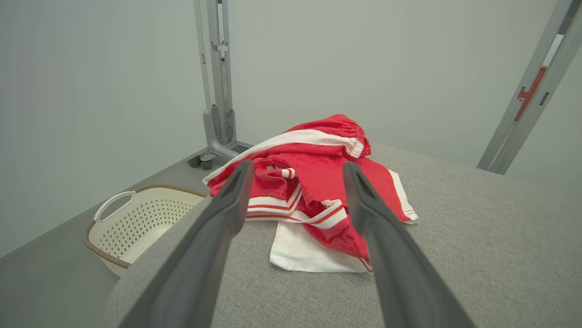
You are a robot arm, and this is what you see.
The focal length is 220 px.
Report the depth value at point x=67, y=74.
Maybe 504 millimeters.
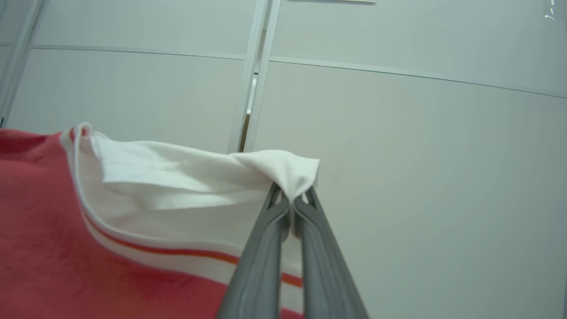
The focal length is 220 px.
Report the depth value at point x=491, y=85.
Maybe 684 millimeters.
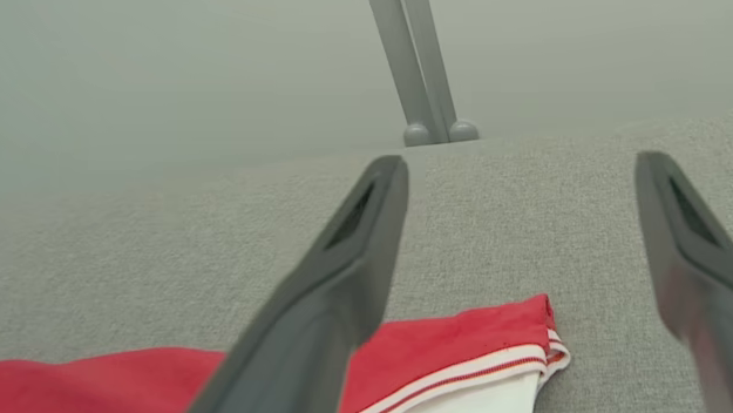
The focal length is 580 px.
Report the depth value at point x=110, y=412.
Maybe 333 millimeters.
